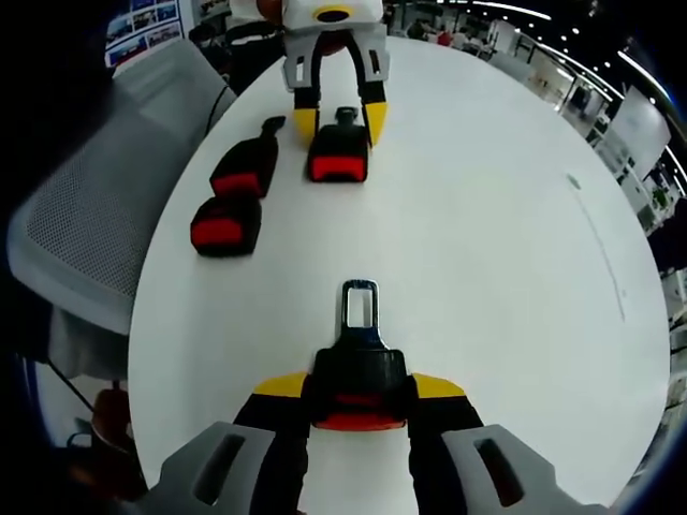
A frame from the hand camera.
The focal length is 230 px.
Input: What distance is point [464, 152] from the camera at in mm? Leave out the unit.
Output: 235
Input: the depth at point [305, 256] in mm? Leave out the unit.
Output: 167
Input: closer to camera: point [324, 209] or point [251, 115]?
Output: point [324, 209]
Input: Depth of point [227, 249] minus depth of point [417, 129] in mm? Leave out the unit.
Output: -100
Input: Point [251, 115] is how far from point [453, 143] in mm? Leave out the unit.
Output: 298
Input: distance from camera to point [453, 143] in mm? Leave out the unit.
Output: 243
